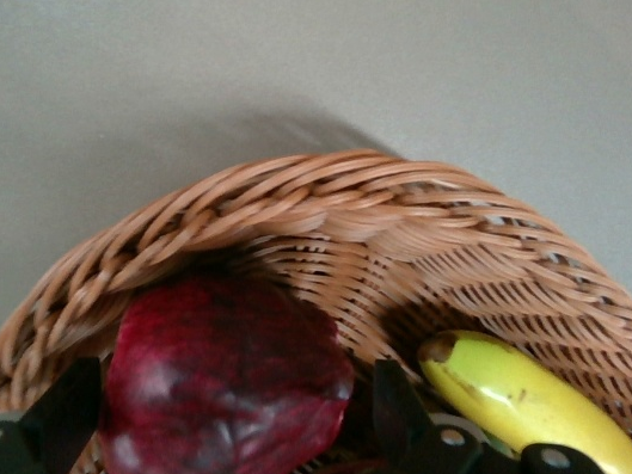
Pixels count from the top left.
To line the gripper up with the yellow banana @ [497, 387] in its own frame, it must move 0.3 inches down.
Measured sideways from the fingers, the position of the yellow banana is 3.9 inches to the right.
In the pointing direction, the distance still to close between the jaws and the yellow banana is 0.5 inches.
